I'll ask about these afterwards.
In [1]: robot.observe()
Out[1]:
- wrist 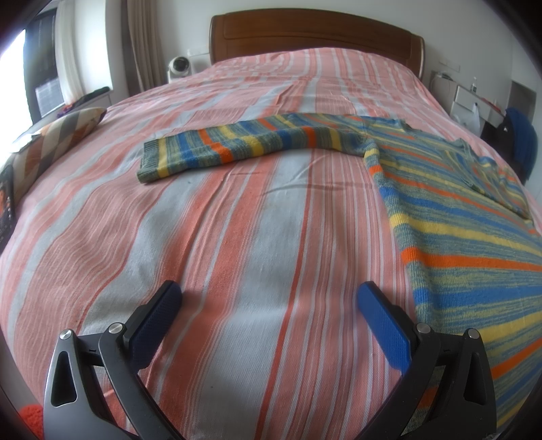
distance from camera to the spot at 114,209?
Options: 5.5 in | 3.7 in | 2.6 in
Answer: 5.5 in
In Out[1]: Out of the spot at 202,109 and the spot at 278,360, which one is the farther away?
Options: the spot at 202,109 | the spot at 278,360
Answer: the spot at 202,109
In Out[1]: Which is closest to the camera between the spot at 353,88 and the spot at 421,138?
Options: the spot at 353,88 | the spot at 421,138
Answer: the spot at 421,138
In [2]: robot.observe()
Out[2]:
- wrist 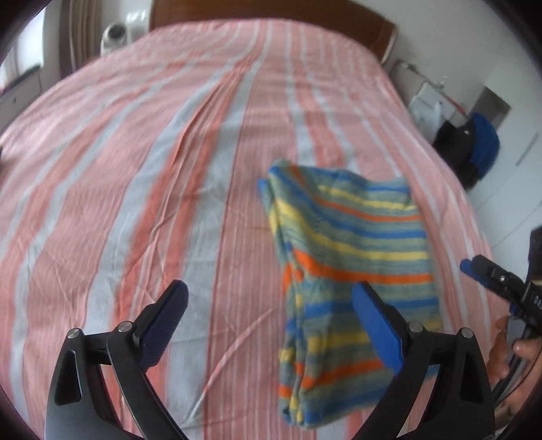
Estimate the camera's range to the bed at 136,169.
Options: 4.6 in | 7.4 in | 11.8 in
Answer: 7.4 in
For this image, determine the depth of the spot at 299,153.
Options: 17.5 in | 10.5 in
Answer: 10.5 in
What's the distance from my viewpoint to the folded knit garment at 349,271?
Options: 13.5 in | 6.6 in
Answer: 6.6 in
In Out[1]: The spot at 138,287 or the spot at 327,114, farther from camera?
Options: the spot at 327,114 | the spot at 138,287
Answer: the spot at 327,114
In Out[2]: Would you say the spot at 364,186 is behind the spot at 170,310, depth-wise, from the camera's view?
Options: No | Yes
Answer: Yes
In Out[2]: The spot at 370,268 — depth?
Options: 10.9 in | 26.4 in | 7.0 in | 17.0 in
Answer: 7.0 in
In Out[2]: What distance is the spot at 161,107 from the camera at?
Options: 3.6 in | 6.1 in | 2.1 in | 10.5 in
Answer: 10.5 in
